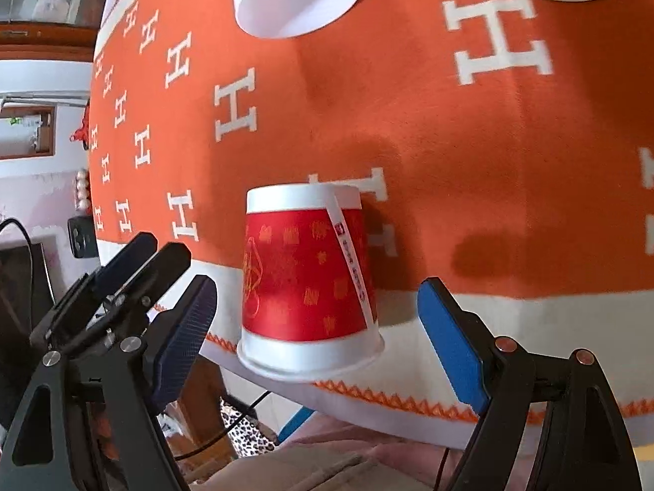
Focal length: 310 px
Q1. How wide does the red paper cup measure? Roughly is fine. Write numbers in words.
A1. Five centimetres

